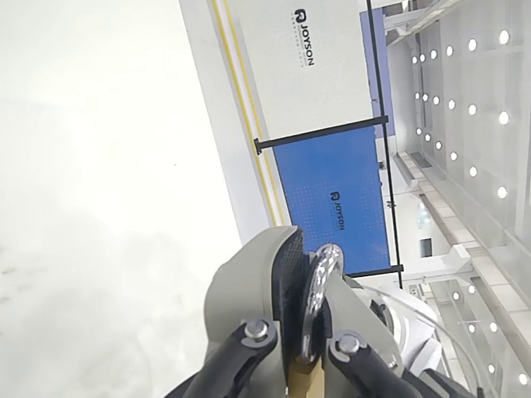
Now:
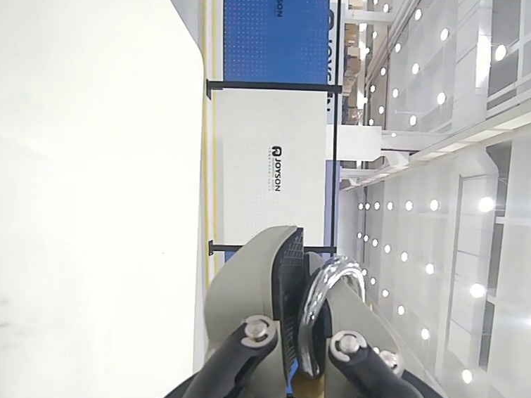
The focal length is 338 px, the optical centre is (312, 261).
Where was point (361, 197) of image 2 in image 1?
[413, 49]
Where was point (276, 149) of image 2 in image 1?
[299, 13]
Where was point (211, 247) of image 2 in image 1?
[257, 146]
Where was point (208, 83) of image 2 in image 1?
out of view
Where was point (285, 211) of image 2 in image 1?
[324, 87]
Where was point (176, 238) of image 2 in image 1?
[190, 147]
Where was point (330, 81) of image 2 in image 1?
out of view
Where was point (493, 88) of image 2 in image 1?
out of view
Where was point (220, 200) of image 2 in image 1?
[254, 91]
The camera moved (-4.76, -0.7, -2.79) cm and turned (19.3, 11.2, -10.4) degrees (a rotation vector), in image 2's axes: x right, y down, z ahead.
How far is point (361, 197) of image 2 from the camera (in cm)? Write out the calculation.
Match in image 1: (413, 49)
Lens distortion: small
Corrected for the turn = (413, 49) rotated by (-19.3, -11.2, 10.4) degrees = (357, 201)
Parallax in x = 357 - 361 = -4 px, too small to triangulate
Depth ≈ 1044.0 cm
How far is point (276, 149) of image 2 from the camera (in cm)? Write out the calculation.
Match in image 1: (299, 13)
Lens distortion: too large to triangulate
Depth ≈ 281.3 cm
